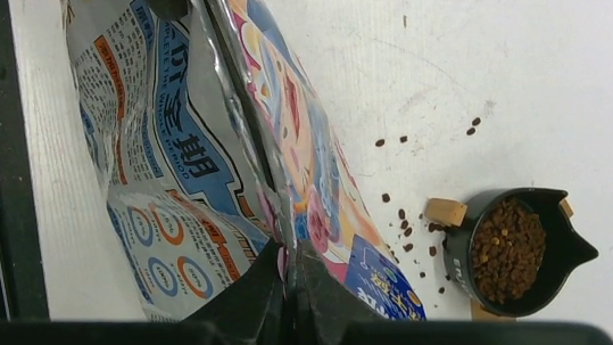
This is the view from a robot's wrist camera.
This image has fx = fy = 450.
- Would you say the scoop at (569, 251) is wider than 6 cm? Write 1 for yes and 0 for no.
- 1
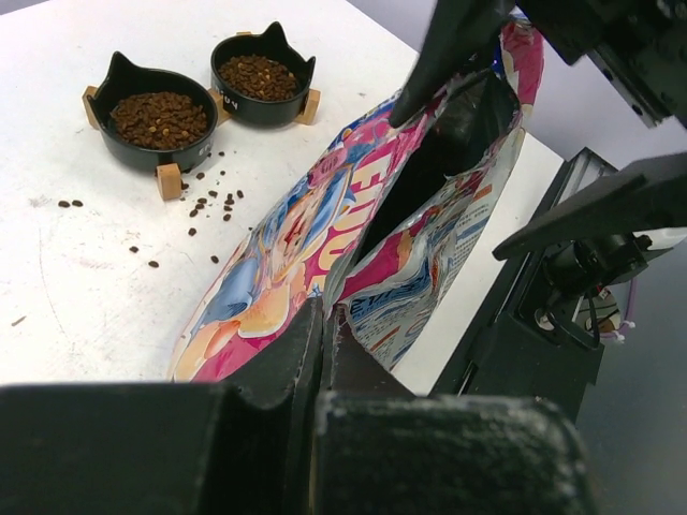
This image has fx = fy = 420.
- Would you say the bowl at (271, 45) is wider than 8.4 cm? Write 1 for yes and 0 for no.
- 1
